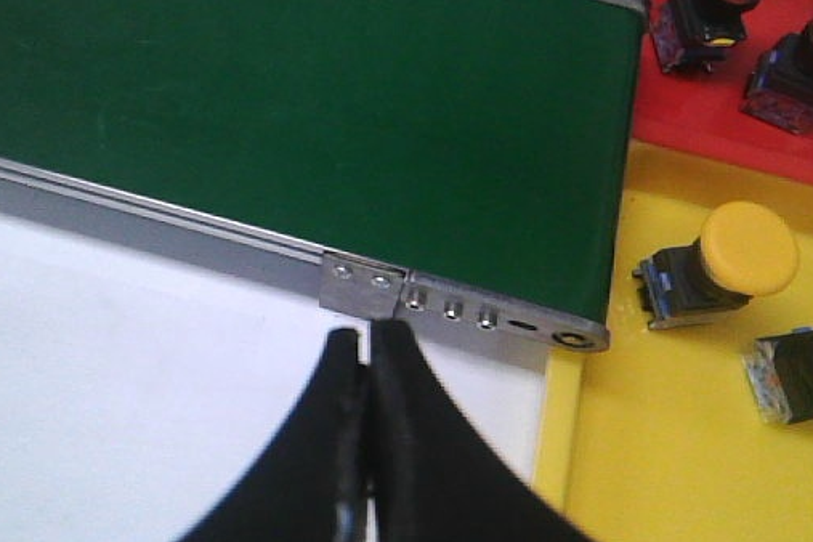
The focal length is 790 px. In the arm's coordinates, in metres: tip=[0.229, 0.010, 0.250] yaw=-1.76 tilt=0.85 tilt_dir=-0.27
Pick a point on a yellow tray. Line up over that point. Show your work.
Yellow tray: at (661, 461)
Spot straight below the gripper: (330, 520)
Error right in the picture ≈ 0.142 m
Error up in the picture ≈ 0.022 m
Picture right, in the arm's axes = (cos(yaw), sin(yaw)) = (cos(-1.76), sin(-1.76)) = (-0.188, -0.982)
Picture up, in the arm's axes = (-sin(yaw), cos(yaw)) = (0.982, -0.188)
Move = error right × picture right + error up × picture up = 0.142 × (-0.188, -0.982) + 0.022 × (0.982, -0.188) = (-0.005, -0.144) m
Target = tip + move = (0.229, 0.010) + (-0.005, -0.144) = (0.224, -0.134) m
Length of the move = √((-0.005)² + (-0.144)²) = 0.144 m
Lined up already (within 0.02 m)? 0.144 ≥ 0.02, so no
